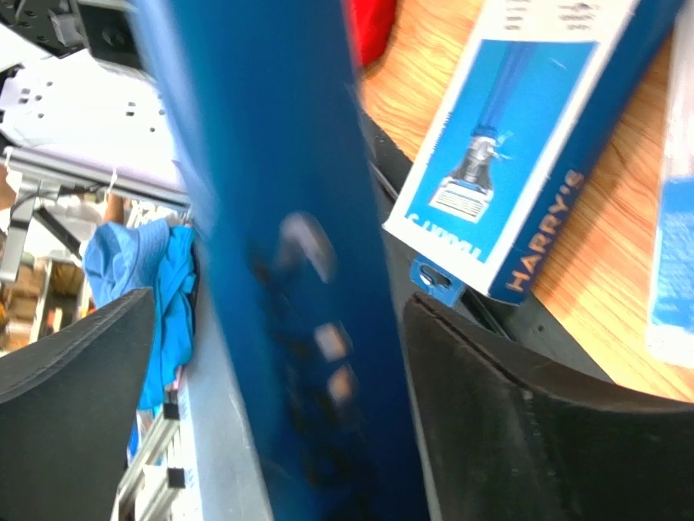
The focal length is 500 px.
(1) The gripper tips — how far from the white-faced razor box @ column 572, row 26? A rough figure will do. Write numbers in words.
Solution: Twenty-five centimetres
